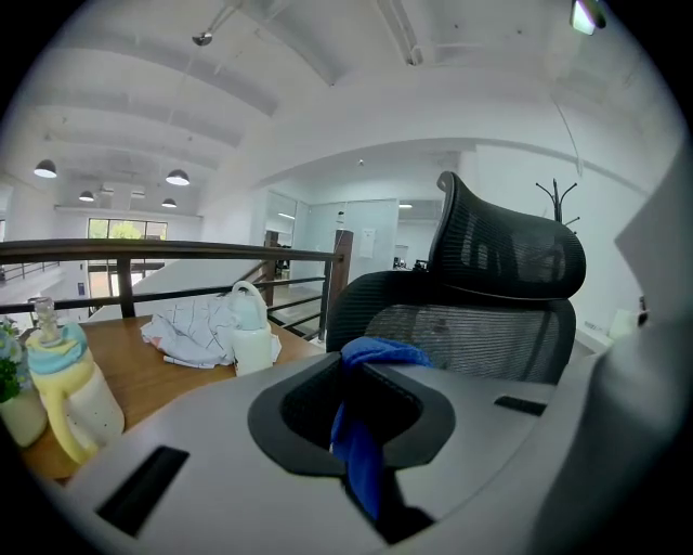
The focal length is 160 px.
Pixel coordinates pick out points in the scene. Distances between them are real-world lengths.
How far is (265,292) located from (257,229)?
1578mm

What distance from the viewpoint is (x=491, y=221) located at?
0.16 meters

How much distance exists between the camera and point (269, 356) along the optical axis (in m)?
0.31

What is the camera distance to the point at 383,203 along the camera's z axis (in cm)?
334.1

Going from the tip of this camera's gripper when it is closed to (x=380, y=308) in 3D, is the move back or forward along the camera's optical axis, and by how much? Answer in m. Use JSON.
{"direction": "forward", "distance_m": 0.054}

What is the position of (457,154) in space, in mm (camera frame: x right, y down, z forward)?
(2073, -2208, 2258)

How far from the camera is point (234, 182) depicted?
117.78 inches

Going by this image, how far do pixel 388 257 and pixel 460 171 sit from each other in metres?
2.09

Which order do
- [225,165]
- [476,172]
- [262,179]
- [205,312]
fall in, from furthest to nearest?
[225,165] > [262,179] > [476,172] > [205,312]

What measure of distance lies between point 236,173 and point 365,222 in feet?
10.39

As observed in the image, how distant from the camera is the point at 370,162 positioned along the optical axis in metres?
3.22

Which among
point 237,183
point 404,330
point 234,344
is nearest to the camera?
point 404,330

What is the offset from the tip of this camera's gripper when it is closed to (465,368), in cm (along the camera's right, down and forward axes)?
(14.3, 6.5, 5.2)

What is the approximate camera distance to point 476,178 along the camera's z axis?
102.4cm

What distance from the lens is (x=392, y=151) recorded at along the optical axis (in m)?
1.42

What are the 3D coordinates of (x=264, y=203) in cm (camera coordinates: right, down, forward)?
(-173.7, -154.0, 318.2)

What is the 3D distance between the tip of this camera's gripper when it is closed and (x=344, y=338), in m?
0.05

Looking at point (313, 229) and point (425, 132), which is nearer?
point (425, 132)

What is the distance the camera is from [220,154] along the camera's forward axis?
3036mm

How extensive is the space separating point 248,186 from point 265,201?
1.797 feet

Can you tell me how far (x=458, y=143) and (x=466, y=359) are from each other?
5.795 ft

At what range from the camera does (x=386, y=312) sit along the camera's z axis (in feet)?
0.54

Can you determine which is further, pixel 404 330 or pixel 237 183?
pixel 237 183

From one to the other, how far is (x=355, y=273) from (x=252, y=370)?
3563 millimetres

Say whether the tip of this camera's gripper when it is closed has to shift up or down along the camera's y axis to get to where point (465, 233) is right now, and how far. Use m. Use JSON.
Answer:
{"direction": "up", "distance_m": 0.095}

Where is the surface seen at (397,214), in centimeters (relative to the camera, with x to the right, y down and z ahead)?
(110.6, -125.6, 321.2)

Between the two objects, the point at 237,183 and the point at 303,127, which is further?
the point at 237,183
